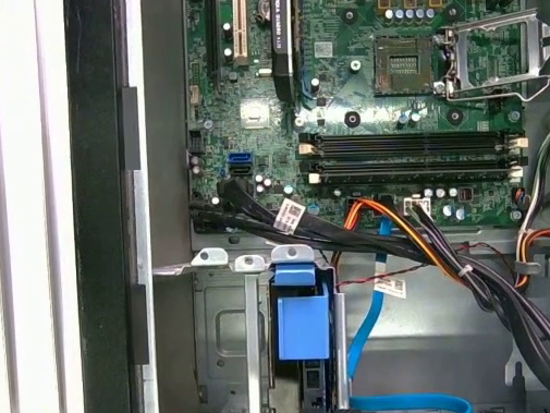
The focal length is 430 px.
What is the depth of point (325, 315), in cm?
18.0
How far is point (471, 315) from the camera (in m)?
0.34
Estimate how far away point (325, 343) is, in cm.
18.1
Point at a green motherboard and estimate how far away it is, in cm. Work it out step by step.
Position in the image: (350, 137)
Edge pixels: (187, 111), (522, 111)
Size in pixels = 522 - 187 = 335 px
Actual size ≈ 24.6 cm
Depth = focal length * actual size / size in pixels = 430 * 24.6 / 335 = 31.6 cm
